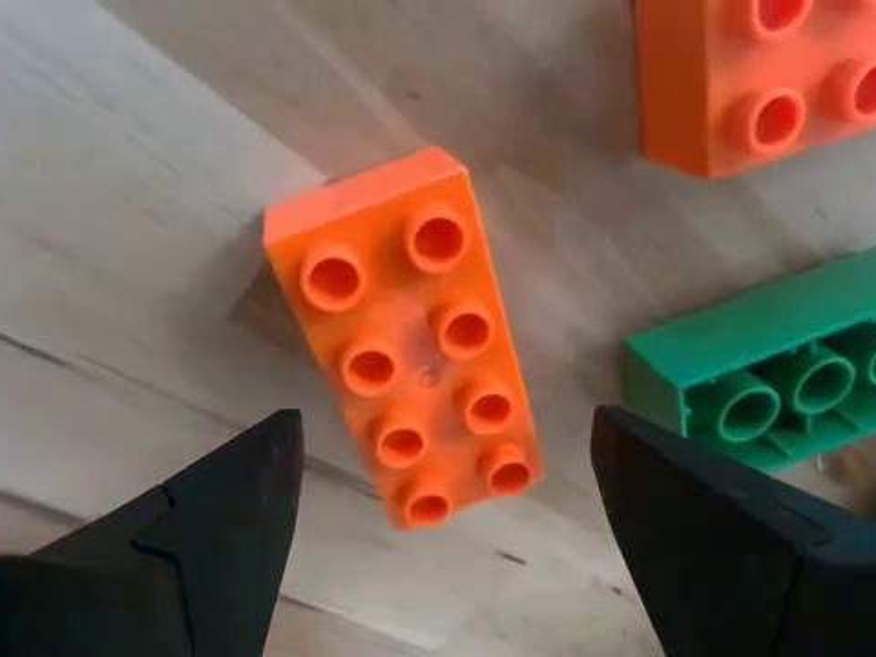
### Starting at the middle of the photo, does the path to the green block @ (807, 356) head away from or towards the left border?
away from

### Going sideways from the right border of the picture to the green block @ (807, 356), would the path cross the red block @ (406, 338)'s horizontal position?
no

